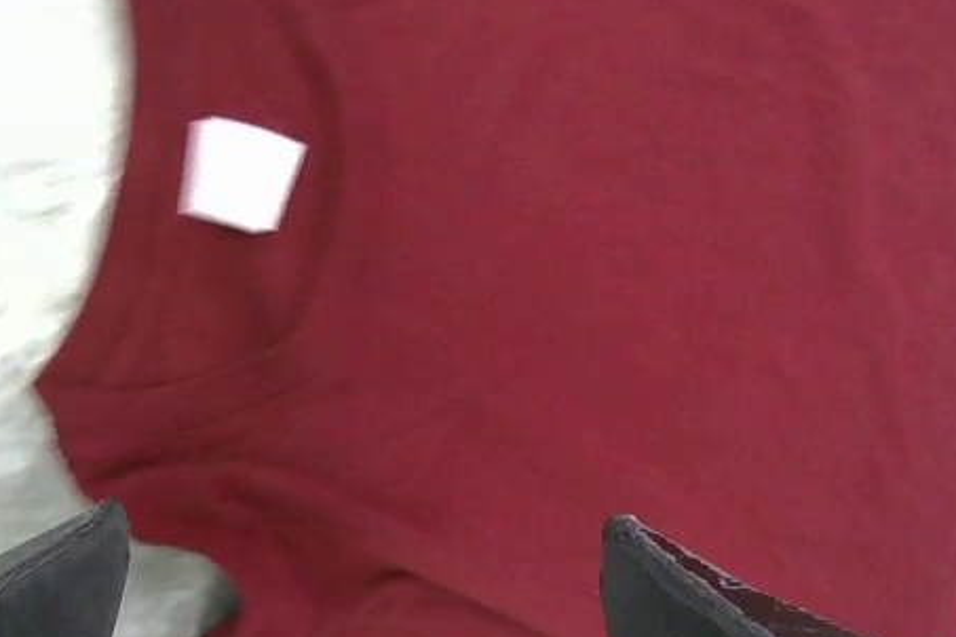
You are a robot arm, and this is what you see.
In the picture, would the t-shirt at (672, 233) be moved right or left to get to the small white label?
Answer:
Left.
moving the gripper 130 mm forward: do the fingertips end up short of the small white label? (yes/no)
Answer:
Yes.
